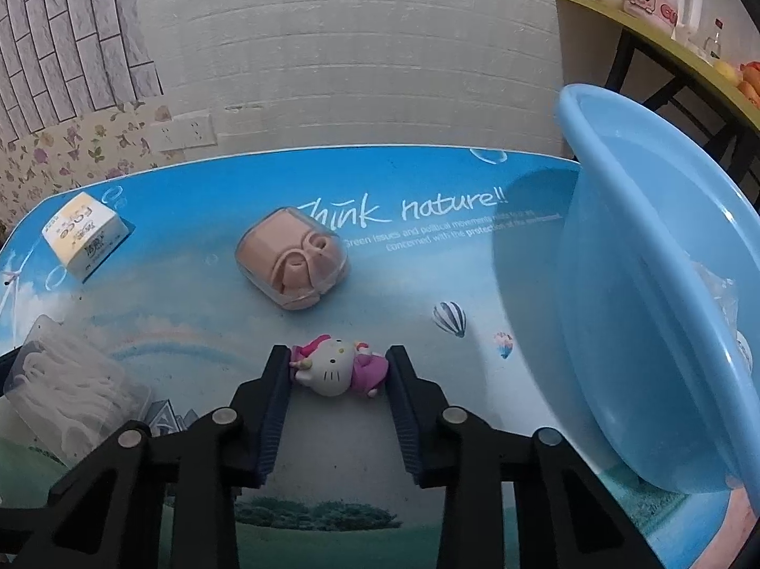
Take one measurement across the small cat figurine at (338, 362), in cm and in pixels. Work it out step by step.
Actual span ≈ 2.0 cm
Endpoints: (332, 396), (343, 341)
Span in the image = √((343 − 332)² + (396 − 341)²) = 56 px
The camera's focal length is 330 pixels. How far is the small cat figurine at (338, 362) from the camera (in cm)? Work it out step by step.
Depth = focal length × actual span ÷ span in the image = 330 × 2.0 ÷ 56 = 11.8 cm
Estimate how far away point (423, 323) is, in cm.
14.0
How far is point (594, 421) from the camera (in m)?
0.103
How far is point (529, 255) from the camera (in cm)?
16.5
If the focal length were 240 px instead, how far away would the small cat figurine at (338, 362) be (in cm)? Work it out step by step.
Depth = focal length × actual span ÷ span in the image = 240 × 2.0 ÷ 56 = 8.6 cm
